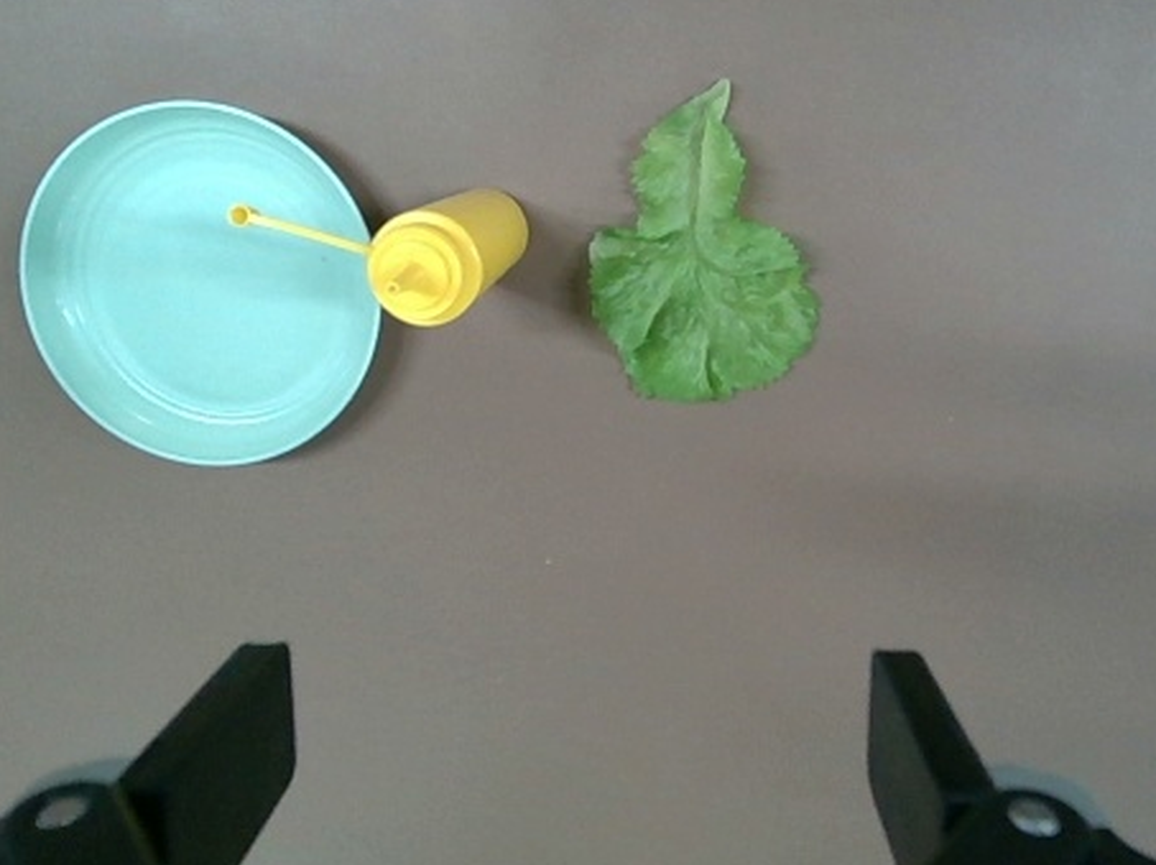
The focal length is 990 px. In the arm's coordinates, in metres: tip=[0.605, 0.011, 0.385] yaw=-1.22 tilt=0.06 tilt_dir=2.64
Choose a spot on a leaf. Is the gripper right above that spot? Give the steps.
Leaf: at (703, 297)
Going straight down, the gripper lands at: (661, 313)
Gap right in the picture ≈ 0.023 m
Gap up in the picture ≈ 0.008 m
Picture right, in the arm's axes = (cos(yaw), sin(yaw)) = (cos(-1.22), sin(-1.22)) = (0.344, -0.939)
Picture up, in the arm's axes = (-sin(yaw), cos(yaw)) = (0.939, 0.344)
Move = gap right × picture right + gap up × picture up = 0.023 × (0.344, -0.939) + 0.008 × (0.939, 0.344) = (0.015, -0.019) m
Goal = tip + move = (0.605, 0.011) + (0.015, -0.019) = (0.620, -0.008) m
Length of the move = √(0.015² + (-0.019)²) = 0.024 m
Lined up (within 0.02 m)? 0.024 ≥ 0.02, so no
